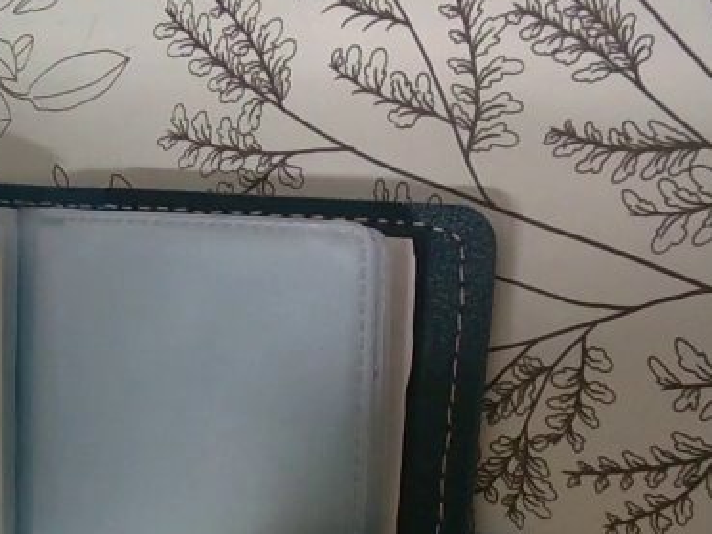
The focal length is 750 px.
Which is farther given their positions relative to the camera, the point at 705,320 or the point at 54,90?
the point at 54,90

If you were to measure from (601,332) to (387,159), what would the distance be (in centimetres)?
3.5

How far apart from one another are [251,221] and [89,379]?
34 millimetres

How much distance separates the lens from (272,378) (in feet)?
0.31

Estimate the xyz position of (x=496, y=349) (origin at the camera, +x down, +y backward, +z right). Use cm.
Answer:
(1.0, -9.4, 1.8)

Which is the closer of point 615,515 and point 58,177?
point 615,515

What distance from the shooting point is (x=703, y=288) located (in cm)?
8.5

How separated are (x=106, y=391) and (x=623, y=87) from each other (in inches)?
3.08

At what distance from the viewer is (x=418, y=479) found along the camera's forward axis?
93 millimetres

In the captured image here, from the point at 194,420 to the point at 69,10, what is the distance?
0.07m

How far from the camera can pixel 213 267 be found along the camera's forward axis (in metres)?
0.10

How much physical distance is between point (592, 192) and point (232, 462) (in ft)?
0.19

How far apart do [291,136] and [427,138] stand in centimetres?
2.0

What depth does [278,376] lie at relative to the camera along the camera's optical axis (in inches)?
3.76

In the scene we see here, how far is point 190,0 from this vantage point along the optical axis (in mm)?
113

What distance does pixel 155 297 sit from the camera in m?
0.10

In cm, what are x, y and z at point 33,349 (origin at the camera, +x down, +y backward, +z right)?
(1.2, -10.8, -4.7)

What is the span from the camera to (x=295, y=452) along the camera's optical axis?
0.09 meters

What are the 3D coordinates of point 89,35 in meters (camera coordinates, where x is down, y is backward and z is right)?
(-0.036, -0.120, -0.042)

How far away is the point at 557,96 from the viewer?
92mm
